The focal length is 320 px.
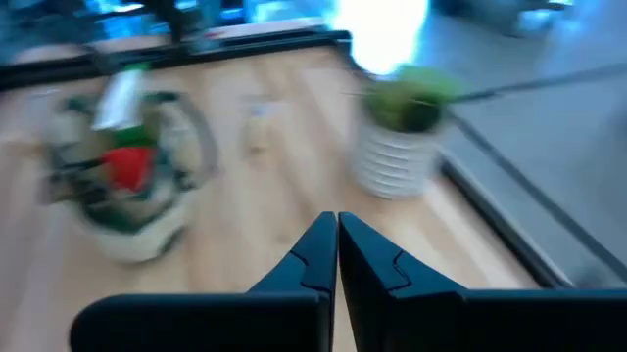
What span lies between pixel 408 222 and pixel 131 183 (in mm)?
348

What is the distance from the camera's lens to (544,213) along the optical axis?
5.076 ft

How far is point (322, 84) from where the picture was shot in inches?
26.92

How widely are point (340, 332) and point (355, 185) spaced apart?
8.51 inches

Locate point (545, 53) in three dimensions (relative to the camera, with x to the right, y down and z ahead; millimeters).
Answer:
(1998, -1023, 2692)

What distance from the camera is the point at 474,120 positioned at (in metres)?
2.029

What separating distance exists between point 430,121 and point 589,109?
8.268ft

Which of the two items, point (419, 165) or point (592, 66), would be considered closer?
point (419, 165)

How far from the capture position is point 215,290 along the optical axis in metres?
0.371

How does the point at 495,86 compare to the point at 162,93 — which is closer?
the point at 162,93

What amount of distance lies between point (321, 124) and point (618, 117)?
2.538 m

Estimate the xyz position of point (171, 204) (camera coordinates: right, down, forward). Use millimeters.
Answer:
(-149, 34, 338)

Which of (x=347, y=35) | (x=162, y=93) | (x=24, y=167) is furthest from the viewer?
(x=347, y=35)

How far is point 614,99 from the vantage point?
7.376 feet

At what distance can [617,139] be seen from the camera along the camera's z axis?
1.949 m

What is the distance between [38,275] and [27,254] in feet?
0.126

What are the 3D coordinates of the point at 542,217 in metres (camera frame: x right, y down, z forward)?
(1.118, 0.218, 1.528)

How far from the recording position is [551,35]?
2936 mm

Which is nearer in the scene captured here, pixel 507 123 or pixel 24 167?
pixel 24 167

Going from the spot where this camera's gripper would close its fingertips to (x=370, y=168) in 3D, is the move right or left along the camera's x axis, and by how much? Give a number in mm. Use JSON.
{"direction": "right", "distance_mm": 71}

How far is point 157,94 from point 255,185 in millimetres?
183

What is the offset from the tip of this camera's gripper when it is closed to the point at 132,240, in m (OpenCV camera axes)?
(-0.193, 0.050, 0.213)

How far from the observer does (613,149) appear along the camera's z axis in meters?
1.885

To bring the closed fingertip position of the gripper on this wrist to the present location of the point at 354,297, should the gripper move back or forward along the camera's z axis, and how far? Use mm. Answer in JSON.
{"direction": "back", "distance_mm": 25}

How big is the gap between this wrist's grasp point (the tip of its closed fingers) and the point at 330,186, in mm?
381

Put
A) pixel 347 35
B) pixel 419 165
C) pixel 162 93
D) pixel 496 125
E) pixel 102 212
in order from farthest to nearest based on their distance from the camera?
pixel 496 125, pixel 347 35, pixel 419 165, pixel 162 93, pixel 102 212

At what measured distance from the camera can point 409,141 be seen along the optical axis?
0.388 metres
